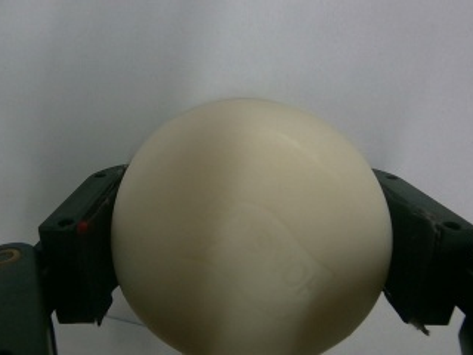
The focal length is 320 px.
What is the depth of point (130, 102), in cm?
10.1
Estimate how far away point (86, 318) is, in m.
0.071
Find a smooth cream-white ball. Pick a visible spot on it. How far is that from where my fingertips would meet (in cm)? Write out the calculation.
Where the fingertips would meet: at (238, 199), depth ≈ 11.4 cm
Smooth cream-white ball: at (252, 232), depth ≈ 6.7 cm
Forward = object depth - fingertip depth = 6.7 - 11.4 = -4.7 cm
Right of the fingertips ≈ -0.1 cm
Down from the fingertips ≈ 0.4 cm
Straight-line distance = sqrt(forward^2 + right^2 + down^2) = sqrt((-4.7)^2 + (-0.1)^2 + 0.4^2) = 4.7 cm
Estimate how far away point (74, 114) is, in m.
0.103
